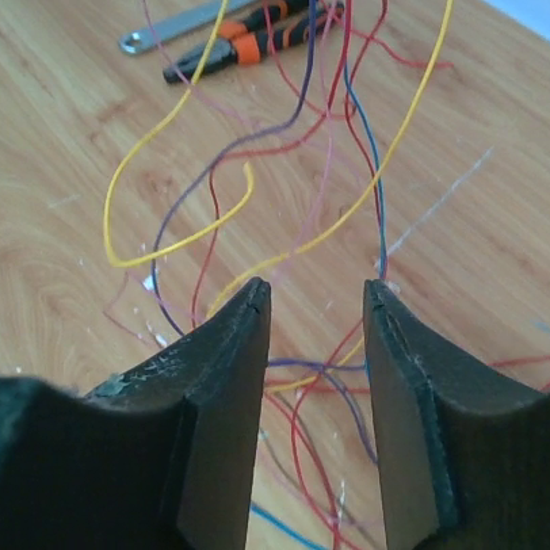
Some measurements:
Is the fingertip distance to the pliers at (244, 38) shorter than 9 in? no
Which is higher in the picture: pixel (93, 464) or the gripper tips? In the picture, the gripper tips appear higher than pixel (93, 464).
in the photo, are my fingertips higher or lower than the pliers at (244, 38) In the photo, the fingertips appear lower than the pliers at (244, 38).
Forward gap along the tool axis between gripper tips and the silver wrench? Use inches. Around 14.0 in to go.
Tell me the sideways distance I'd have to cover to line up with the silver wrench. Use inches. Best guess: 6.4 in left.
